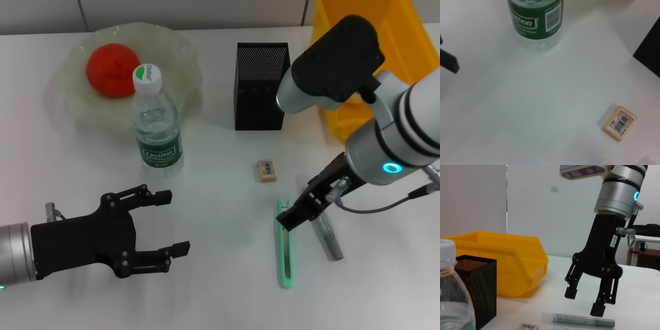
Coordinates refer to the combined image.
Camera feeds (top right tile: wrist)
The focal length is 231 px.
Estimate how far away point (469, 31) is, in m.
0.306
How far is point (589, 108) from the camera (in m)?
0.262
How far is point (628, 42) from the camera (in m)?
0.290
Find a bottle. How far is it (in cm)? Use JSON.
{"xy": [534, 21], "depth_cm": 23.3}
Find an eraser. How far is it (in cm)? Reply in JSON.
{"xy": [620, 123], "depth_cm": 24.7}
